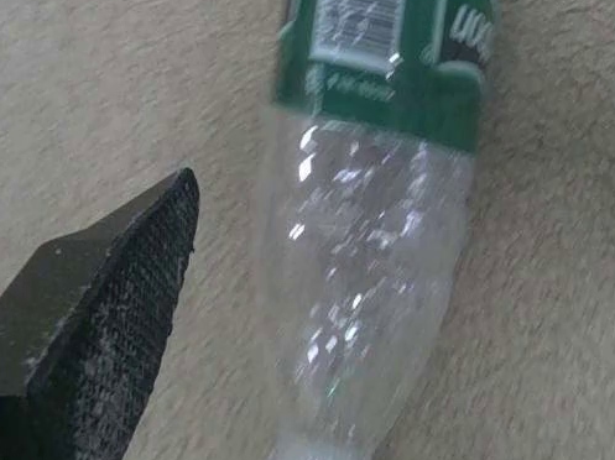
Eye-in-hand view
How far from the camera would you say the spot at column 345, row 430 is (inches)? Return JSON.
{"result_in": 5.9}

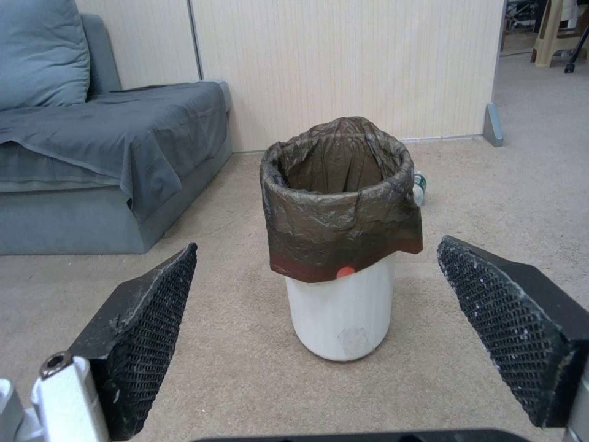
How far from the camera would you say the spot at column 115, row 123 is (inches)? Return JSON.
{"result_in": 33.5}

